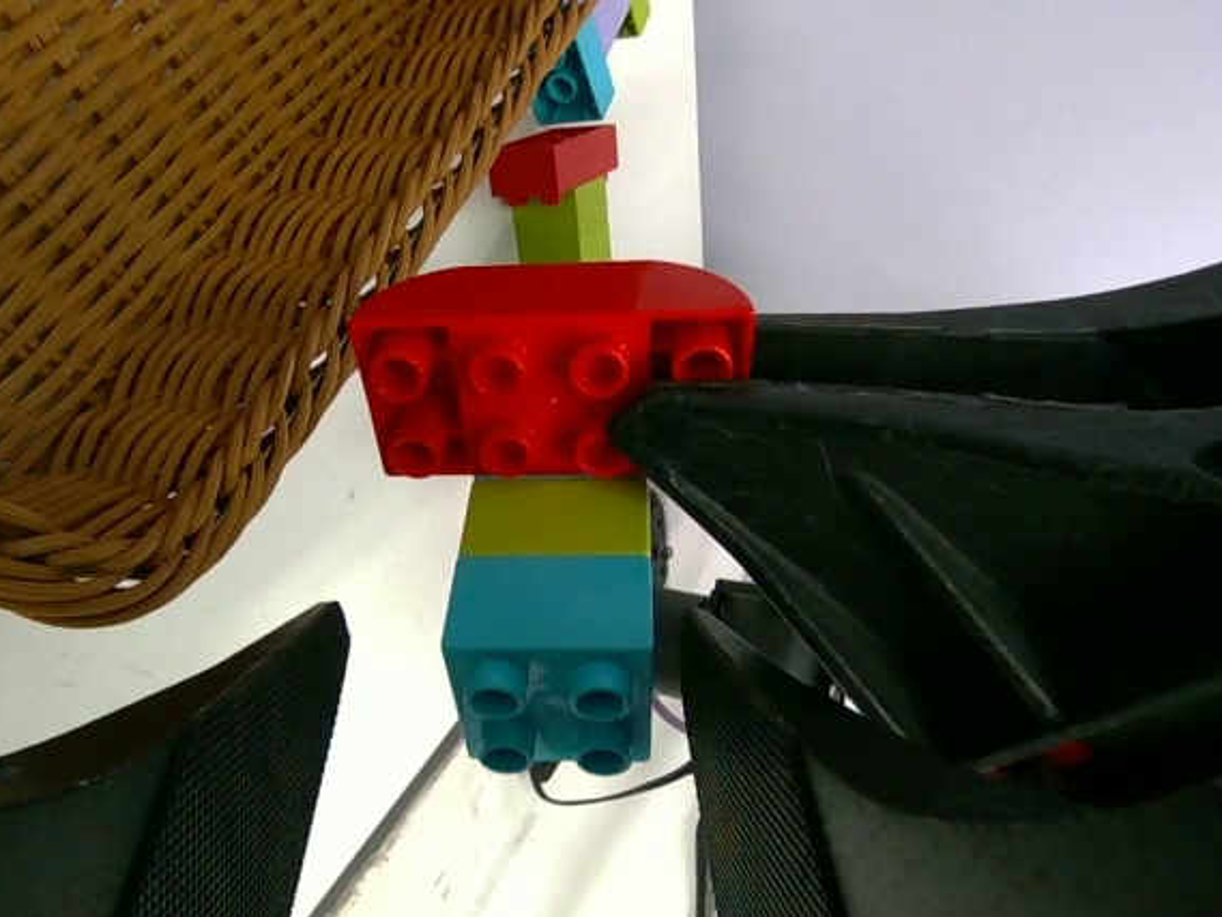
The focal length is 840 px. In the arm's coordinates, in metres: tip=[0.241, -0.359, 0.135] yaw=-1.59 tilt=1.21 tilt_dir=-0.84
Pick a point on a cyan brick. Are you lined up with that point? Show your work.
Cyan brick: pixel (548, 656)
Going straight down, the gripper lands at: (86, 547)
Error right in the picture ≈ -0.021 m (measured in the arm's xy plane; from this camera angle, the point appears right of the landing spot)
Error up in the picture ≈ 0.004 m
Picture right, in the arm's axes = (cos(yaw), sin(yaw)) = (cos(-1.59), sin(-1.59)) = (-0.019, -1.000)
Picture up, in the arm's axes = (-sin(yaw), cos(yaw)) = (1.000, -0.019)
Move = error right * picture right + error up * picture up = -0.021 * (-0.019, -1.000) + 0.004 * (1.000, -0.019) = (0.004, 0.021) m
Goal = tip + move = (0.241, -0.359) + (0.004, 0.021) = (0.245, -0.338) m
Length of the move = sqrt(0.004^2 + 0.021^2) = 0.021 m
Lined up (within 0.02 m)? 0.021 >= 0.02, so no
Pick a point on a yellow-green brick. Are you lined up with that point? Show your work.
Yellow-green brick: pixel (555, 518)
Going straight down, the gripper lands at: (86, 547)
Error right in the picture ≈ -0.002 m
Error up in the picture ≈ 0.020 m
Picture right, in the arm's axes = (cos(yaw), sin(yaw)) = (cos(-1.59), sin(-1.59)) = (-0.019, -1.000)
Picture up, in the arm's axes = (-sin(yaw), cos(yaw)) = (1.000, -0.019)
Move = error right * picture right + error up * picture up = -0.002 * (-0.019, -1.000) + 0.020 * (1.000, -0.019) = (0.020, 0.002) m
Goal = tip + move = (0.241, -0.359) + (0.020, 0.002) = (0.261, -0.357) m
Length of the move = sqrt(0.020^2 + 0.002^2) = 0.02010 m
Lined up (within 0.02 m)? 0.02010 >= 0.02, so no
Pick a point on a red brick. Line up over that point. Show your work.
Red brick: pixel (544, 376)
Going straight down, the gripper lands at: (86, 547)
Error right in the picture ≈ -0.005 m (measured in the arm's xy plane; from this camera angle, the point appears right of the landing spot)
Error up in the picture ≈ 0.043 m
Picture right, in the arm's axes = (cos(yaw), sin(yaw)) = (cos(-1.59), sin(-1.59)) = (-0.019, -1.000)
Picture up, in the arm's axes = (-sin(yaw), cos(yaw)) = (1.000, -0.019)
Move = error right * picture right + error up * picture up = -0.005 * (-0.019, -1.000) + 0.043 * (1.000, -0.019) = (0.043, 0.004) m
Goal = tip + move = (0.241, -0.359) + (0.043, 0.004) = (0.284, -0.355) m
Length of the move = sqrt(0.043^2 + 0.004^2) = 0.043 m
Already lined up (within 0.02 m)? 0.043 >= 0.02, so no
